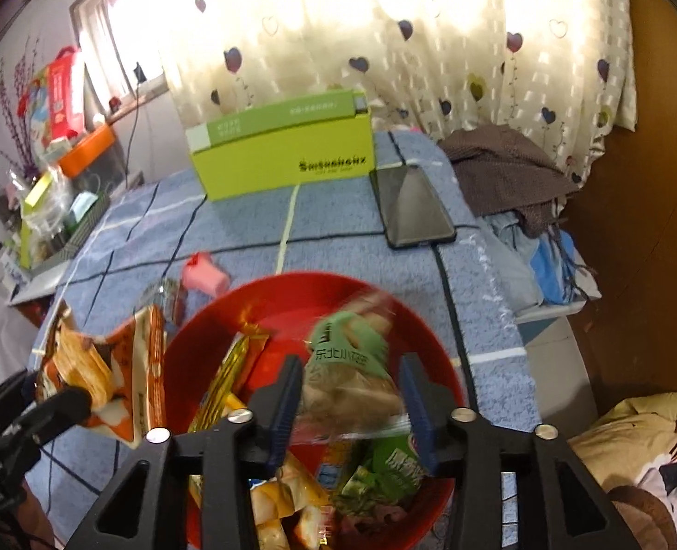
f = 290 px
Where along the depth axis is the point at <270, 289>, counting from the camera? It's 22.3 cm away.
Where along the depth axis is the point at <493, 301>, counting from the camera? It's 22.7 cm away.
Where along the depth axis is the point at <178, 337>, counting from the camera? It's 19.4 cm away.
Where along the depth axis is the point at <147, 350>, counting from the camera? It's 12.5 cm away.
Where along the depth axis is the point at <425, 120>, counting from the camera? It's 63.1 cm away.
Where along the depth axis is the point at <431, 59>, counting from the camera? It's 49.3 cm away.
